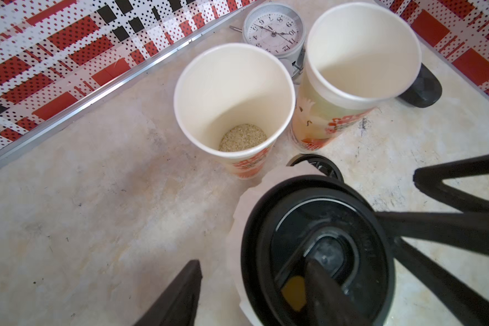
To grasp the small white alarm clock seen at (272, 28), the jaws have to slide right.
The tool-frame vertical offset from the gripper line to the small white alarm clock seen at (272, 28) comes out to 14 centimetres up.
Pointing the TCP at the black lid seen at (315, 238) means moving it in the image up.
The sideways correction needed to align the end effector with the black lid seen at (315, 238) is 3 centimetres right.
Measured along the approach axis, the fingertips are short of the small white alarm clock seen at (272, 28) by 31 centimetres.
